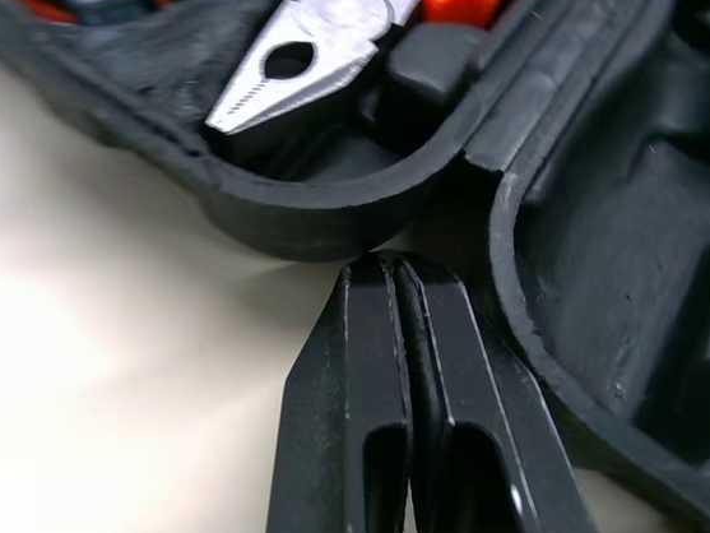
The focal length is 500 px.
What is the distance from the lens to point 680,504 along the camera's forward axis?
61 mm

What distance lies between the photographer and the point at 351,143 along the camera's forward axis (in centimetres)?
10.0

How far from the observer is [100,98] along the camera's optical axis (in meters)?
0.084

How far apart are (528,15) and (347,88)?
4.2 cm

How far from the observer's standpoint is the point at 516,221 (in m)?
0.079

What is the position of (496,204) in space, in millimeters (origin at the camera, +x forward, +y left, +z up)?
(78, -22, 10)

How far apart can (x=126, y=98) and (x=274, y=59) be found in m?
0.028

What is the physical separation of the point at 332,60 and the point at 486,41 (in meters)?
0.031

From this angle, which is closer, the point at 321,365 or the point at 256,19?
the point at 321,365

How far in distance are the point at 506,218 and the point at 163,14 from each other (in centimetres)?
7.5

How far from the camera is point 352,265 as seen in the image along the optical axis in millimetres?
78

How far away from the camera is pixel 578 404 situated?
6.6 cm

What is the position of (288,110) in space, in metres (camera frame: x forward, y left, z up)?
(0.088, 0.012, 0.027)

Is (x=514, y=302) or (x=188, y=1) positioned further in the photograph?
(x=188, y=1)

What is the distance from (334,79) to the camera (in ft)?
0.301

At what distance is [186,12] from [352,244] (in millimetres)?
56

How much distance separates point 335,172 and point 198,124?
27 mm

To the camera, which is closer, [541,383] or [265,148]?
[541,383]

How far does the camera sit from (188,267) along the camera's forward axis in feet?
0.345

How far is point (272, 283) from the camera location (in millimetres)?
104

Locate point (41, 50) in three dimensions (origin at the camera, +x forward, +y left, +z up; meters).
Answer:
(0.086, 0.054, 0.037)
